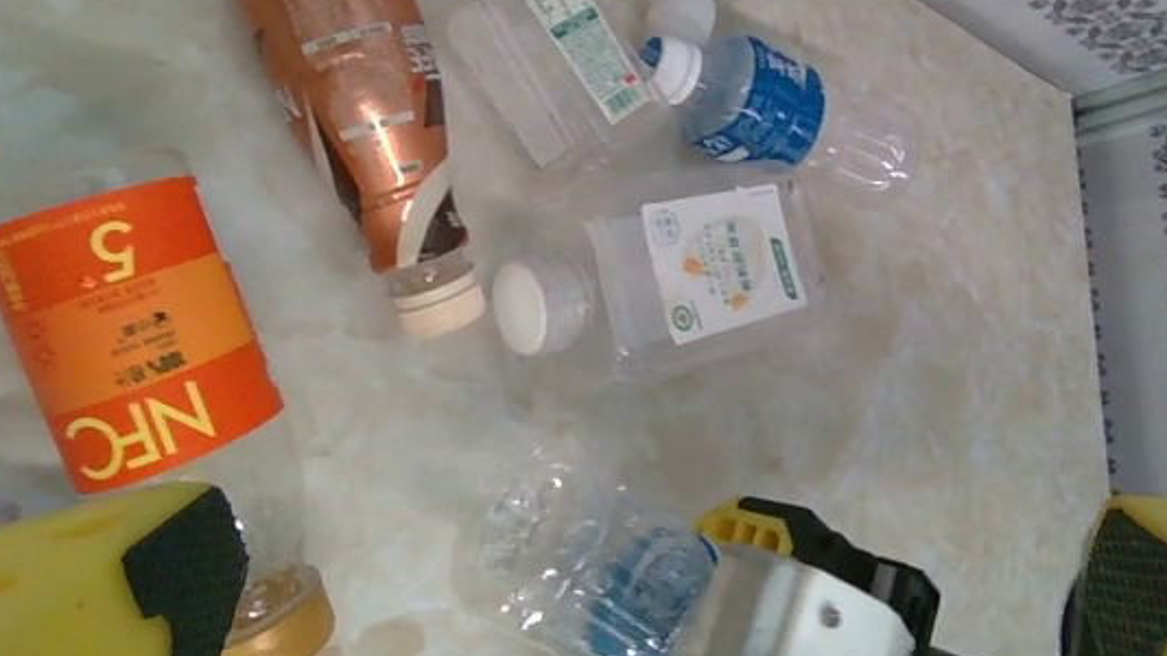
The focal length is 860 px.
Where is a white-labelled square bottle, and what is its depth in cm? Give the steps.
Pixel: (700, 265)
Endpoints: (631, 178), (679, 374)
Size in the image = √((679 − 631)² + (374 − 178)²) = 202 px
Physical size ≈ 8.3 cm
Depth = focal length × physical size / size in the image = 860 × 8.3 / 202 = 35.3 cm
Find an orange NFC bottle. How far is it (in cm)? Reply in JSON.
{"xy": [132, 335], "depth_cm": 22.6}
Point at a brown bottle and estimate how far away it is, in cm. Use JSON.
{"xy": [350, 57], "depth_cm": 28.8}
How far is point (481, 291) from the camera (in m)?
0.36
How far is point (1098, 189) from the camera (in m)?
0.81
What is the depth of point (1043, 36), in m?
0.72
